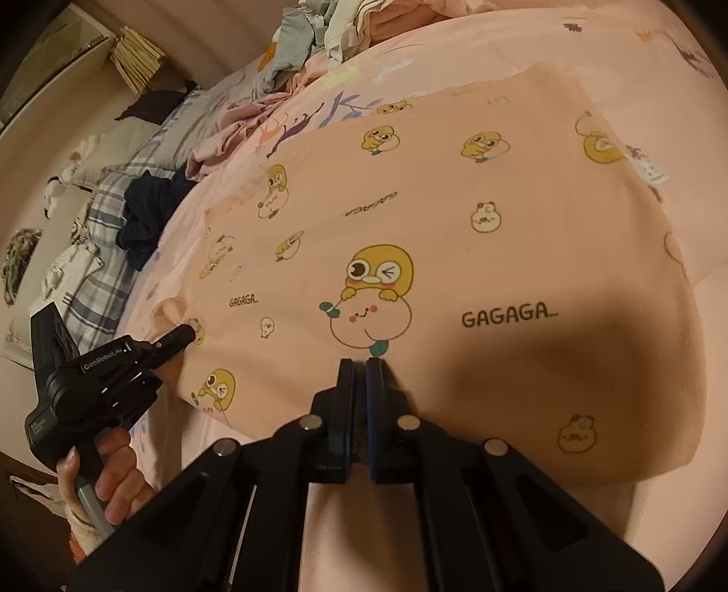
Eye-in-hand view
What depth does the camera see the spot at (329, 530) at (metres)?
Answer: The spot at (329, 530) sits about 0.082 m away.
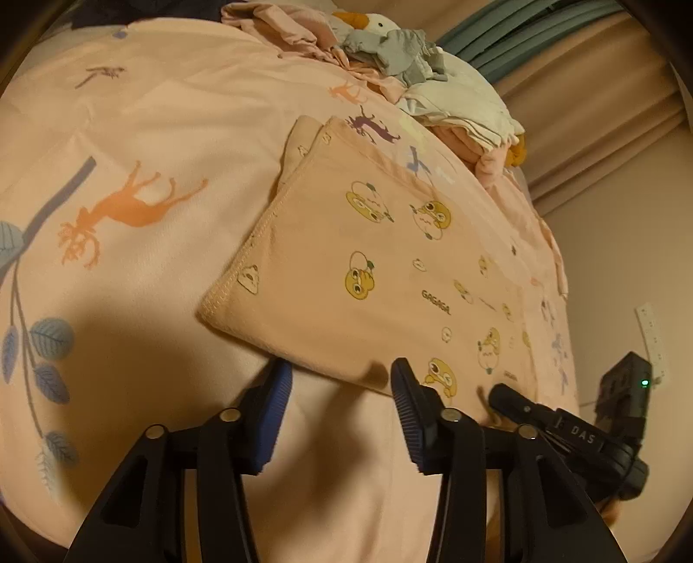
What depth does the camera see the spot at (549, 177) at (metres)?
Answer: The spot at (549, 177) sits about 1.154 m away.
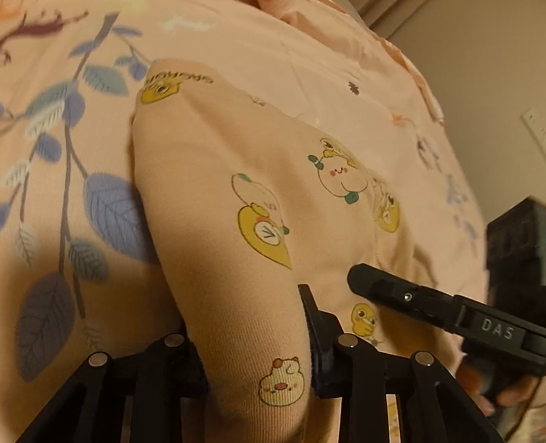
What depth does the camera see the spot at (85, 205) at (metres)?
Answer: The spot at (85, 205) sits about 0.087 m away.
